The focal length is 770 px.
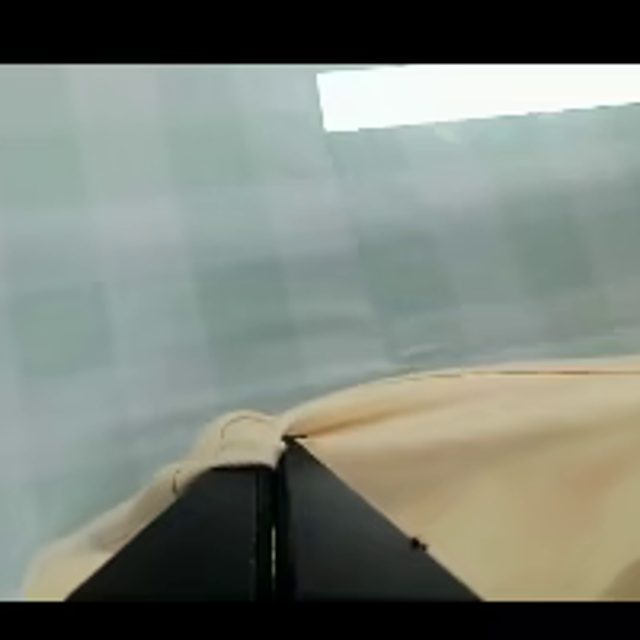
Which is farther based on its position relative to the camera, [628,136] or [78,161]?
[628,136]

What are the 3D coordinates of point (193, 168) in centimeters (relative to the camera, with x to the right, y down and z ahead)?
(-5.8, -7.0, 35.5)

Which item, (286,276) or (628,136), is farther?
(628,136)

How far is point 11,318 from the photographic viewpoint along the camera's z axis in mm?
310

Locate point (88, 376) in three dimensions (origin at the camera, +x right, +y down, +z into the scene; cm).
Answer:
(-9.4, 2.3, 30.8)

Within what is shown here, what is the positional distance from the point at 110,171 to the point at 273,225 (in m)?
0.078

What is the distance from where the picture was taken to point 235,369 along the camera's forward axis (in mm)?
324

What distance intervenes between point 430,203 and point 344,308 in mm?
75

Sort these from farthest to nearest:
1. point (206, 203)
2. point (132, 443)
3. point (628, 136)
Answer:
point (628, 136), point (206, 203), point (132, 443)

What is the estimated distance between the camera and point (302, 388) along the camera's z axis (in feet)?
1.074

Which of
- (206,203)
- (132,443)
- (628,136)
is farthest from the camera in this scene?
(628,136)

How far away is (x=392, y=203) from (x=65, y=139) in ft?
0.508

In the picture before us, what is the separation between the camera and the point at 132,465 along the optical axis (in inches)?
11.75

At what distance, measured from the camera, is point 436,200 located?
15.00 inches

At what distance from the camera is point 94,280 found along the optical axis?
1.066ft

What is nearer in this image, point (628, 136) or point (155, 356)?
point (155, 356)

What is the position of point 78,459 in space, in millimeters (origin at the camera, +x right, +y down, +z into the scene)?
(-94, 54, 295)

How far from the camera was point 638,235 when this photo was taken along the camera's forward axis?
40.0cm

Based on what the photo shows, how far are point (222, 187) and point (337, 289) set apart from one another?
72mm

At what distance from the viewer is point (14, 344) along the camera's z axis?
0.306 m

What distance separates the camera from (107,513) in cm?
29.0

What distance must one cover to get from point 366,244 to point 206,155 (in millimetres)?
86

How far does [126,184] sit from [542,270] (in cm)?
20.1
